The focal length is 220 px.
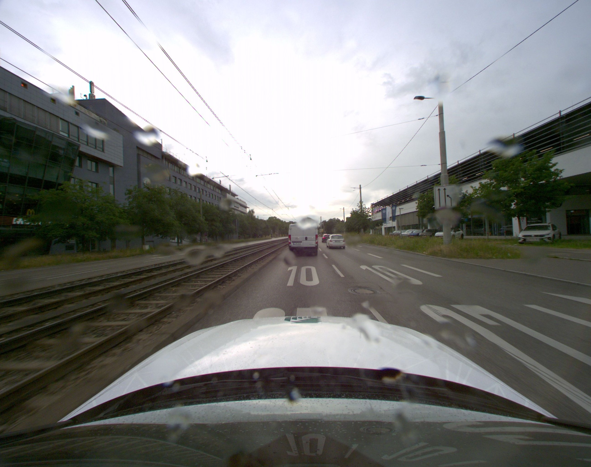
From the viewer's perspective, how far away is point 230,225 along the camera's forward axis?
5740 cm

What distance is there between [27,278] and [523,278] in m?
20.9

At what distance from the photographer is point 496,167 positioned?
812 inches

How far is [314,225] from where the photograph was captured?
14.4m

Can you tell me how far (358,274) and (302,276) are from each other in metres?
2.07

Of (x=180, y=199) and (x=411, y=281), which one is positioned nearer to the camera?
(x=411, y=281)

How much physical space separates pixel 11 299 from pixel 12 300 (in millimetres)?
708

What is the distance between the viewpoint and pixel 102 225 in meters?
22.5

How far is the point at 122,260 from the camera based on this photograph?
19.4 metres

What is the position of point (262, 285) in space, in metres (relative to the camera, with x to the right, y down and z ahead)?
(-1.11, 1.57, 6.63)

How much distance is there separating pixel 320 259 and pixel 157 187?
100 ft

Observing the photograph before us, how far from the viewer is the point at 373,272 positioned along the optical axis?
8614mm

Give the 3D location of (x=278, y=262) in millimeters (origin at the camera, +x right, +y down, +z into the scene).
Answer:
(-1139, 1593, 11932)

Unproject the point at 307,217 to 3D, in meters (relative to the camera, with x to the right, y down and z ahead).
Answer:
(0.54, -0.91, 14.32)

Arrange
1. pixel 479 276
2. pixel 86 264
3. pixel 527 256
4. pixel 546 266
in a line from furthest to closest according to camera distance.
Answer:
pixel 86 264
pixel 527 256
pixel 546 266
pixel 479 276

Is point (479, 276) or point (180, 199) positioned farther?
point (180, 199)

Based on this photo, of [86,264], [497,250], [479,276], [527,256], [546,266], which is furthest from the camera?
[86,264]

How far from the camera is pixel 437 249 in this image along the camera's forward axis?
14.7 metres

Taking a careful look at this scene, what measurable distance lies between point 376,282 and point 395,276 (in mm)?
1302

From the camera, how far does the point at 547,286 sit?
6.13 m

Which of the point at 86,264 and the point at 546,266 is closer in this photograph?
the point at 546,266

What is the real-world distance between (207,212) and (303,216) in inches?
1531

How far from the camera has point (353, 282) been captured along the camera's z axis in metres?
6.78
